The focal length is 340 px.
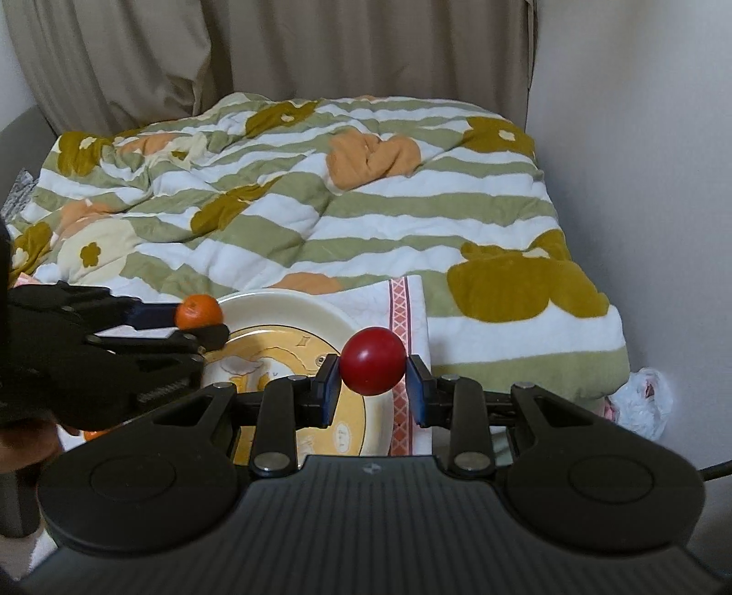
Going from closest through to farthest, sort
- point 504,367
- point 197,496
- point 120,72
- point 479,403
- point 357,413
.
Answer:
point 197,496 < point 479,403 < point 357,413 < point 504,367 < point 120,72

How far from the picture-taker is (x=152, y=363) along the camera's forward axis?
0.445ft

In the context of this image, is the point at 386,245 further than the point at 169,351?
Yes

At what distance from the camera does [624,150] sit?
531mm

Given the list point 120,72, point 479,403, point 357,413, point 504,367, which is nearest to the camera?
point 479,403

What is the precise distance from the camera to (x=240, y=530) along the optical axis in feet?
0.125

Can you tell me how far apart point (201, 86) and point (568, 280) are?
4.203ft

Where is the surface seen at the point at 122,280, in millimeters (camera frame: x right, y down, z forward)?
(-531, -3, 592)

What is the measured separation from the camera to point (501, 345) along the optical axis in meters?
0.382

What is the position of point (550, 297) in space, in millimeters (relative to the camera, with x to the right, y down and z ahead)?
(224, 19, 384)

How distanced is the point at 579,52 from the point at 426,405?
939mm

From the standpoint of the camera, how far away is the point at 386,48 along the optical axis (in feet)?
3.303

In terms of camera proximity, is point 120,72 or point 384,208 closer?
point 384,208

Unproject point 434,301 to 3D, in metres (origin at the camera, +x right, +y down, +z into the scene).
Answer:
(0.085, 0.026, 0.448)

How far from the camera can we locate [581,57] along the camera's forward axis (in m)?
0.593

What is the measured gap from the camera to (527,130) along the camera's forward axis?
40.85 inches

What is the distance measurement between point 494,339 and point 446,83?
1104 millimetres

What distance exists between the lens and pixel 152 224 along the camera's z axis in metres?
0.664

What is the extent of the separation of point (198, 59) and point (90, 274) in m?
0.800

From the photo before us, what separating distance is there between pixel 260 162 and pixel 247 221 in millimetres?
272

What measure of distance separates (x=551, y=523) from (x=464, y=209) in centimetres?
64.5

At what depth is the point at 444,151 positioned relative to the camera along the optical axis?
2.534ft
